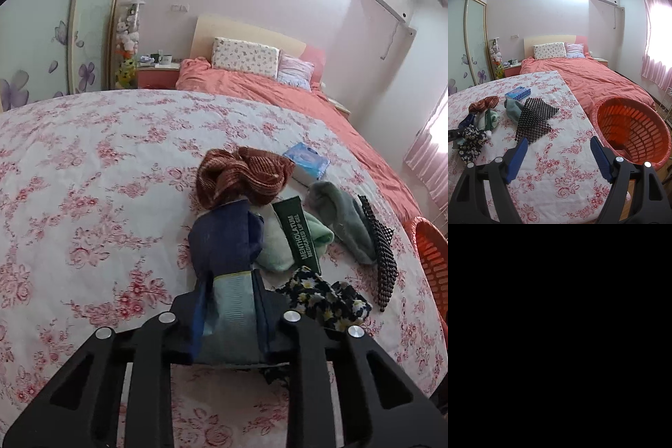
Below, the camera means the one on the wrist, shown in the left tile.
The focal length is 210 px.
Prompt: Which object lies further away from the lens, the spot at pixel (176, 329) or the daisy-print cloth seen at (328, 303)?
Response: the daisy-print cloth seen at (328, 303)

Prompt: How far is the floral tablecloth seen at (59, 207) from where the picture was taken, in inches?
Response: 5.8 inches

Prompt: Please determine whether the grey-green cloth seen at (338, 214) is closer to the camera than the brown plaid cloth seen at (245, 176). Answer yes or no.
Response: no

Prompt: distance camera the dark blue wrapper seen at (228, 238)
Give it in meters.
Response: 0.124 meters

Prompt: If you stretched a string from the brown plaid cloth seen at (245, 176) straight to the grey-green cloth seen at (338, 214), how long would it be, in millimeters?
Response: 103 millimeters

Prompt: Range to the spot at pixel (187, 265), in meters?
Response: 0.147 meters

